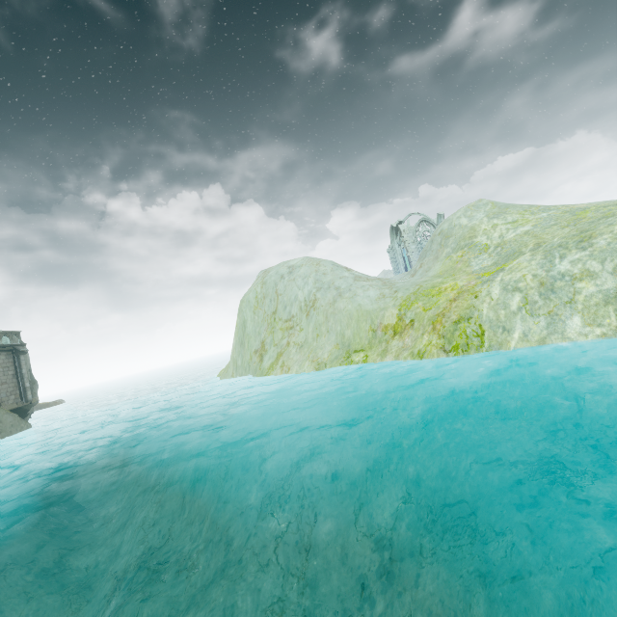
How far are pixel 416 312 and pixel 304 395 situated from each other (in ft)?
22.7

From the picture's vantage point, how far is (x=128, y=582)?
13.1 meters

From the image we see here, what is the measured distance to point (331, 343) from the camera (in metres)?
17.8

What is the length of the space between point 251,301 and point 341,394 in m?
13.3

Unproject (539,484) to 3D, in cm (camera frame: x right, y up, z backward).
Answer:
(532, -405, -711)

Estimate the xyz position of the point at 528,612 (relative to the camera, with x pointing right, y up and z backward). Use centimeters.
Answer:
(407, -562, -570)

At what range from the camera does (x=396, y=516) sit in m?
9.44

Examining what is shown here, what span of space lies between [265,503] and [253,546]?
1436mm

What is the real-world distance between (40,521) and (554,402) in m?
26.1

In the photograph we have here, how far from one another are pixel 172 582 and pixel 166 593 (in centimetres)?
50

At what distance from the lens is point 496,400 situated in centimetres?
986

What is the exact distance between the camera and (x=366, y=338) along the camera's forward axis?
16422 mm

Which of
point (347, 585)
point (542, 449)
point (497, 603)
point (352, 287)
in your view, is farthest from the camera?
point (352, 287)

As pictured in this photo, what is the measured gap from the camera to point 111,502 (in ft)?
69.8

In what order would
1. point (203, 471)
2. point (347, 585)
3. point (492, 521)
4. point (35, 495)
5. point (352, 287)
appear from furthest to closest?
1. point (35, 495)
2. point (352, 287)
3. point (203, 471)
4. point (347, 585)
5. point (492, 521)

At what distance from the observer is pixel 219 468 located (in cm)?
1501

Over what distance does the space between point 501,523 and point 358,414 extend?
6416 millimetres

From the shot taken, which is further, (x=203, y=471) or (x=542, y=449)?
(x=203, y=471)

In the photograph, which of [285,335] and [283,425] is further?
[285,335]

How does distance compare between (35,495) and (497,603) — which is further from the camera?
(35,495)

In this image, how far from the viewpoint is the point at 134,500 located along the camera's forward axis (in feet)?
62.6

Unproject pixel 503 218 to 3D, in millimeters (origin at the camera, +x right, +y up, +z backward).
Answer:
(10748, 4963, -16984)

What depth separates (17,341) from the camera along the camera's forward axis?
31.9 metres
